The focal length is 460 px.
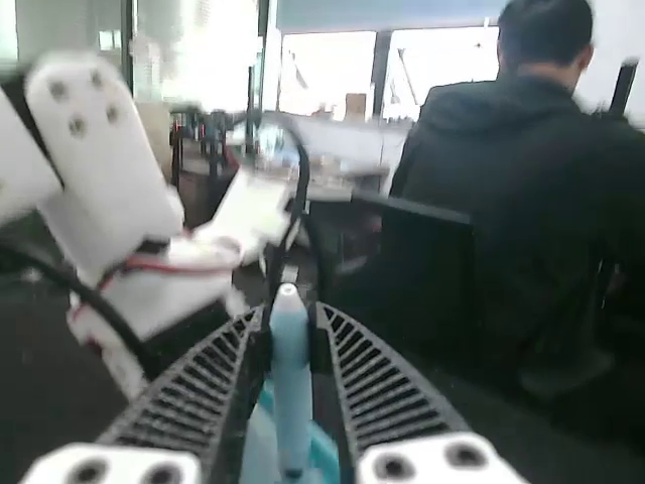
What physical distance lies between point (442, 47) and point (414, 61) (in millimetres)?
172

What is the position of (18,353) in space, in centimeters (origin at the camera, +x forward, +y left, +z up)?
(50.8, 33.1, -13.1)

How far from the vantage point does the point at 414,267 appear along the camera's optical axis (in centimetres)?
69.7

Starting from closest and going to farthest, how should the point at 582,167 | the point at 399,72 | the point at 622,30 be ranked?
1. the point at 582,167
2. the point at 622,30
3. the point at 399,72

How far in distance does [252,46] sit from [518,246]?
2.886 metres

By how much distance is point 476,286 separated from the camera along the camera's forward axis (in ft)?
2.121

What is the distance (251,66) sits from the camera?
10.258 feet

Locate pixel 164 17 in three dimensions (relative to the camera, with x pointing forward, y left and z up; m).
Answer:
(2.799, 0.927, 1.328)

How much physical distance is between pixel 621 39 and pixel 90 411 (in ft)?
7.990

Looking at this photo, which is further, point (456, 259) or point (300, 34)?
point (300, 34)

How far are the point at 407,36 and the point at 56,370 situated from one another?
2.666 m

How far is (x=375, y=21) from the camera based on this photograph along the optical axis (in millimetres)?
2754

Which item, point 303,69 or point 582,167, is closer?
point 582,167

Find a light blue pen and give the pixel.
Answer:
(290, 373)

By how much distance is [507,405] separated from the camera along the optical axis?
45.2 cm

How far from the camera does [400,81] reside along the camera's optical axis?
2.741m

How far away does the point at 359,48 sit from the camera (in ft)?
9.302

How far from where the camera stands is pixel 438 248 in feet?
2.172
